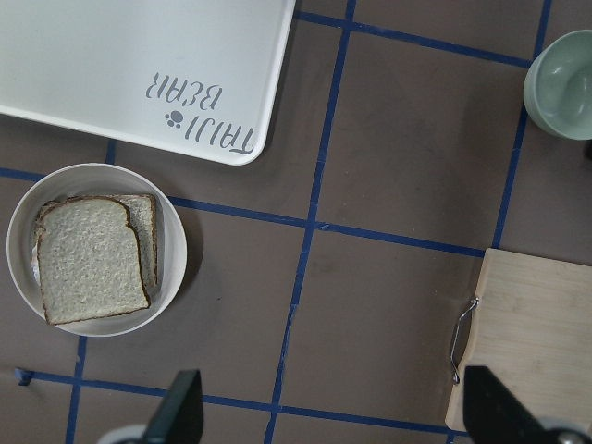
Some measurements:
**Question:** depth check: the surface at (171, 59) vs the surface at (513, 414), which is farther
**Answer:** surface at (171, 59)

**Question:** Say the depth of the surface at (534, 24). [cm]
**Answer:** 51.9

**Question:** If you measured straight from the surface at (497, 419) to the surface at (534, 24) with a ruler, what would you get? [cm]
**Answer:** 54.7

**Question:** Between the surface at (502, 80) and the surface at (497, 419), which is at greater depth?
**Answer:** surface at (502, 80)

